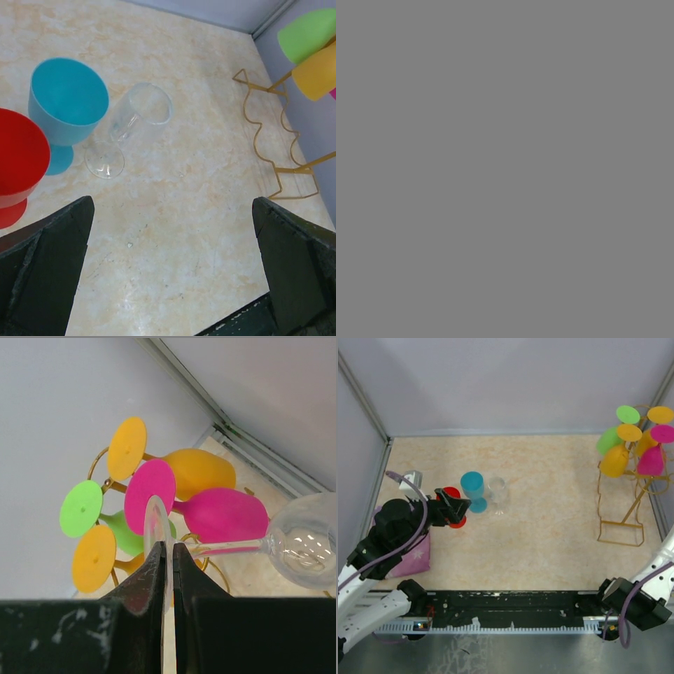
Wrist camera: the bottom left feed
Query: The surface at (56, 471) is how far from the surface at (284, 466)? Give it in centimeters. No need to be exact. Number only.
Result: 50
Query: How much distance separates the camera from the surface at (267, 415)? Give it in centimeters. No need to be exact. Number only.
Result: 42
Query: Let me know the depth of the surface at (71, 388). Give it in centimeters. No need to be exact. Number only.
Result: 52
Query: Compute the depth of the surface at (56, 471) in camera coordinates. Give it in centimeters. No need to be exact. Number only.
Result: 62
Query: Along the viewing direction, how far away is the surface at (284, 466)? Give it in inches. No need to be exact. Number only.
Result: 23
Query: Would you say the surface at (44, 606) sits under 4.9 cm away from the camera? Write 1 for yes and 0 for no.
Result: 1
